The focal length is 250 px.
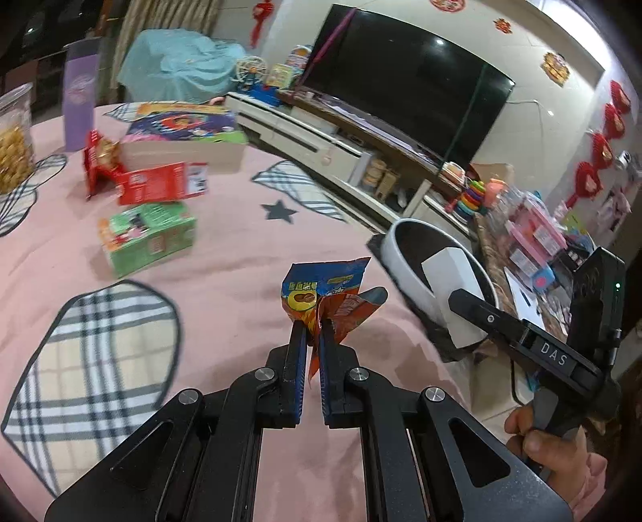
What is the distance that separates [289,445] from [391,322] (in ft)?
0.493

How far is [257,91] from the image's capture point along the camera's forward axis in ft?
4.708

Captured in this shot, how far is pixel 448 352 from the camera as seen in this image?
0.778ft

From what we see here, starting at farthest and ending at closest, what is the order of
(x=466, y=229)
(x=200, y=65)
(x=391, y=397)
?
(x=200, y=65) > (x=466, y=229) > (x=391, y=397)

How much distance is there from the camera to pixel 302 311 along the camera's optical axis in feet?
0.368

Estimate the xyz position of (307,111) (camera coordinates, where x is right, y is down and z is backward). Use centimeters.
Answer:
(-0.8, -92.0, -128.3)

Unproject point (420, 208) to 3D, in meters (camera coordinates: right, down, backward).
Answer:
(0.579, -0.293, -1.177)

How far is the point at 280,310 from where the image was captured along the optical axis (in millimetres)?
200

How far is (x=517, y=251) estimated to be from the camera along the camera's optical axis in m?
0.554

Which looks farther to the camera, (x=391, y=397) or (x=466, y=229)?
(x=466, y=229)

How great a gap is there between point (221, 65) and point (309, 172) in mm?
1110

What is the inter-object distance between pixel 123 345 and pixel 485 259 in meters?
0.769

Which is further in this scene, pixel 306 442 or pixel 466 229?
pixel 466 229

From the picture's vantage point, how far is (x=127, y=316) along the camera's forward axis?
0.141m

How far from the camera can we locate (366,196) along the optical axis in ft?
4.362

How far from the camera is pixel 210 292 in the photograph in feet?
0.613

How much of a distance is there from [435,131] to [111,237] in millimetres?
1453
